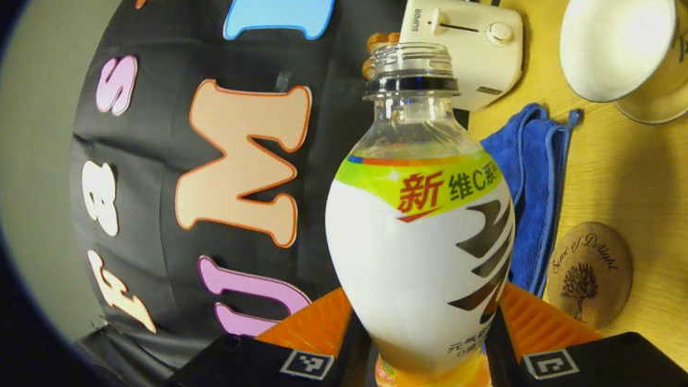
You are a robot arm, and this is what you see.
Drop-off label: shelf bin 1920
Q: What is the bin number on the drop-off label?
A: Bin 1920
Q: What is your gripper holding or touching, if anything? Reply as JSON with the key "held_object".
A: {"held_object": "plastic bottle with a white and green label"}
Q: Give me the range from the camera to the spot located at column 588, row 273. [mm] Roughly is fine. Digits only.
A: 150
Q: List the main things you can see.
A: Bottle, toaster, blue cloth, white cup, round wooden coaster, black sheet with colourful letters
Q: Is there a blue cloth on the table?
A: Yes, a blue cloth is lying on the table.
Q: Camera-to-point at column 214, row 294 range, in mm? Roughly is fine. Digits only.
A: 732
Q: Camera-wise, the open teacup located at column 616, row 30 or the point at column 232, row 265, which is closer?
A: open teacup located at column 616, row 30
